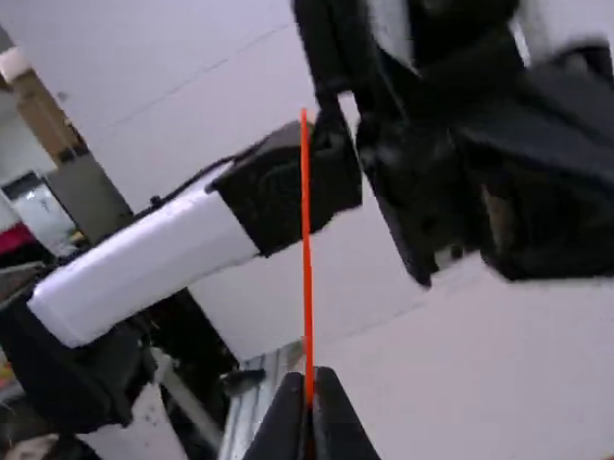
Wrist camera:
Comparing the surface at (526, 126) with the surface at (330, 89), the nearer to the camera is the surface at (526, 126).
Comparing the surface at (446, 139) with the surface at (148, 10), the nearer to the camera is the surface at (446, 139).
Comparing the surface at (555, 272) with the surface at (203, 422), the nearer to the camera is the surface at (555, 272).
From the viewpoint of this photo, the surface at (126, 4) is 70.3 cm away.
